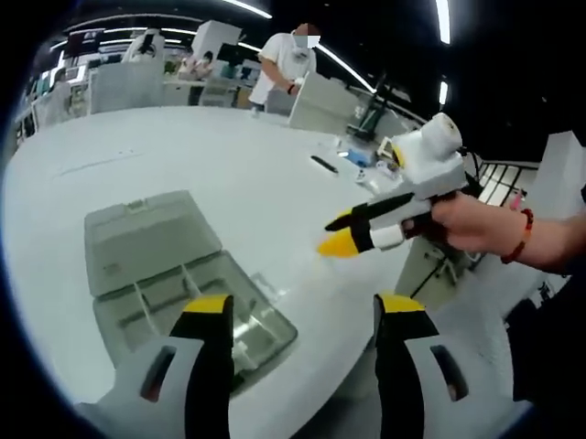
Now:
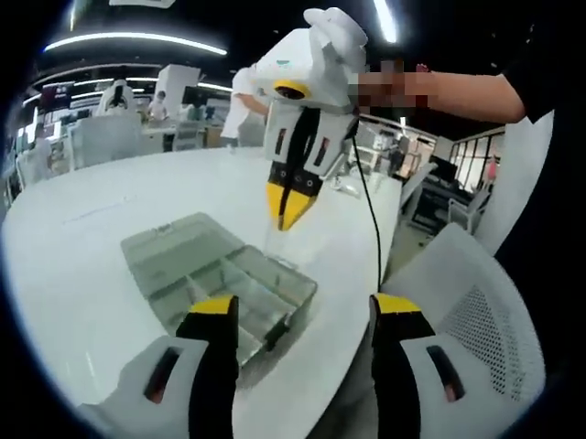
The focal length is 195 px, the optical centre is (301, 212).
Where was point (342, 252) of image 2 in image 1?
[346, 270]
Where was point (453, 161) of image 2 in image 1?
[480, 181]
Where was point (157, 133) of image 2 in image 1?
[184, 84]
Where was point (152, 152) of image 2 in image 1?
[175, 103]
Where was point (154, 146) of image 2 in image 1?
[179, 98]
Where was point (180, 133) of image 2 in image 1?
[209, 89]
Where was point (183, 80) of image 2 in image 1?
[222, 37]
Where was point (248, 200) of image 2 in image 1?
[253, 177]
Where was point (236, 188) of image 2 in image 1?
[244, 160]
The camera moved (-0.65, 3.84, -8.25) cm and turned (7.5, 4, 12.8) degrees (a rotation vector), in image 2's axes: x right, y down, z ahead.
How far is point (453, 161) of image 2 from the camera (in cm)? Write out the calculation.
Same point in image 1: (480, 181)
Lens distortion: too large to triangulate
Depth by eye ≈ 383.5 cm
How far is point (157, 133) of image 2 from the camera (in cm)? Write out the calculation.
Same point in image 1: (184, 84)
Lens distortion: too large to triangulate
Depth by eye ≈ 204.2 cm
